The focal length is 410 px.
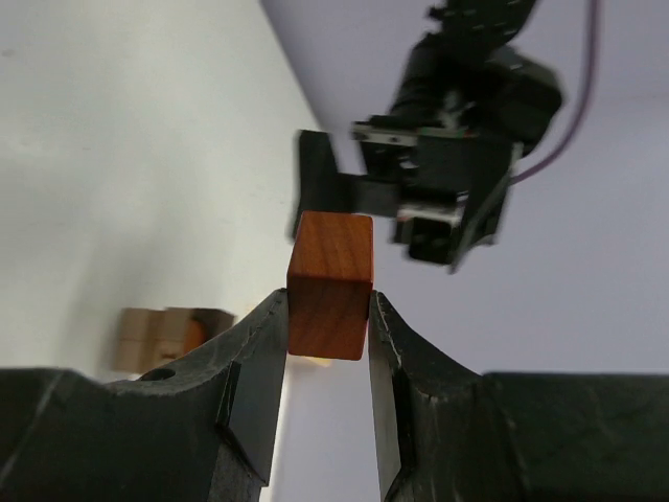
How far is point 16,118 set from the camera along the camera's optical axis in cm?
30.0

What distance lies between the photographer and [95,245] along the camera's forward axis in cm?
36.3

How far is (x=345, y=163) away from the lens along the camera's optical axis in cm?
95.6

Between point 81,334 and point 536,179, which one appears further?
point 536,179

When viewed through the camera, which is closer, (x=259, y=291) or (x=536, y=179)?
(x=259, y=291)

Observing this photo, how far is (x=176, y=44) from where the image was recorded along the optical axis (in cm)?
46.9

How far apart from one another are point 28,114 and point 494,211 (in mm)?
350

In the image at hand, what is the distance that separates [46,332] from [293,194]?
51.1 cm

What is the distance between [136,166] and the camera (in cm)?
41.0

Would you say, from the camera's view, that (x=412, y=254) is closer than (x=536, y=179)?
Yes

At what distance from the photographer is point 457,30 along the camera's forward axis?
0.911 ft

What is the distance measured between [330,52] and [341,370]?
24.02 inches

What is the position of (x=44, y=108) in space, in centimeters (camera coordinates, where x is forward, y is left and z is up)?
(32.0, 23.5, 11.1)

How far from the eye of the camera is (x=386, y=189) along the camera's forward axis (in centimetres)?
30.3

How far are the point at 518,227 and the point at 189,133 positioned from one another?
0.597m

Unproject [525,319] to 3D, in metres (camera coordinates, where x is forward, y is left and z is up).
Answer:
(0.704, -0.314, -0.121)

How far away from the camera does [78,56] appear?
35.1 cm
